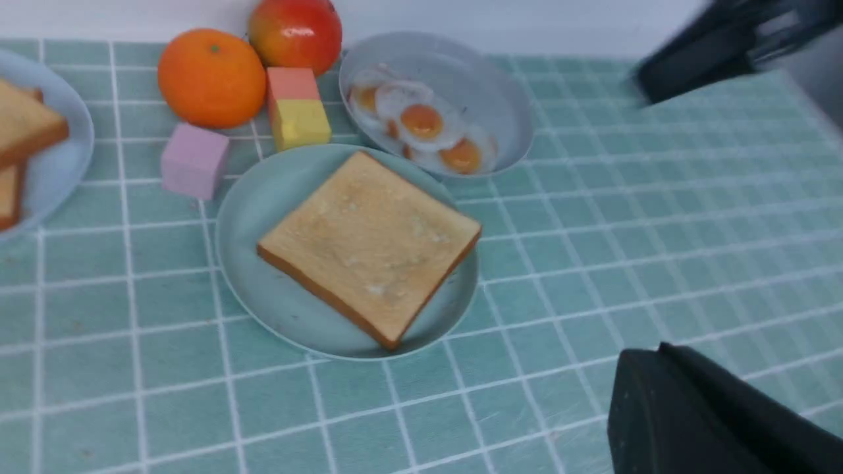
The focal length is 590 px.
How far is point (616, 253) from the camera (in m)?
0.55
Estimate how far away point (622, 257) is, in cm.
55.2
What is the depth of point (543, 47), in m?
0.71
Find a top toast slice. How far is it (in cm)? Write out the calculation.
Location: (370, 244)
Edge pixels: (309, 196), (436, 288)
Apparent size = √((436 - 309)² + (288 - 196)²) = 157 px
True size ≈ 11.7 cm
Distance from the camera = focal length · true size / apparent size = 590 · 11.7 / 157 = 44.0 cm
